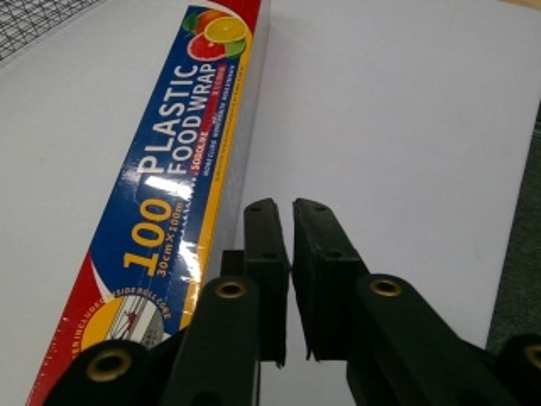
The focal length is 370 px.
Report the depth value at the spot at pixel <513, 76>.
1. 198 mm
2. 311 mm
2. 311 mm
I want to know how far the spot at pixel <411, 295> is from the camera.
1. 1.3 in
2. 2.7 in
2. 2.7 in
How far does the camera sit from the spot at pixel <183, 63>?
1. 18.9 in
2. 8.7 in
2. 8.7 in
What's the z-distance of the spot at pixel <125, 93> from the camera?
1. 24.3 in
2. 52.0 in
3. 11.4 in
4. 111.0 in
3. 11.4 in
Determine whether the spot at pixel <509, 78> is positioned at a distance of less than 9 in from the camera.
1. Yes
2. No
2. No
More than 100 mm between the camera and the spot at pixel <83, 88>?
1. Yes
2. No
1. Yes
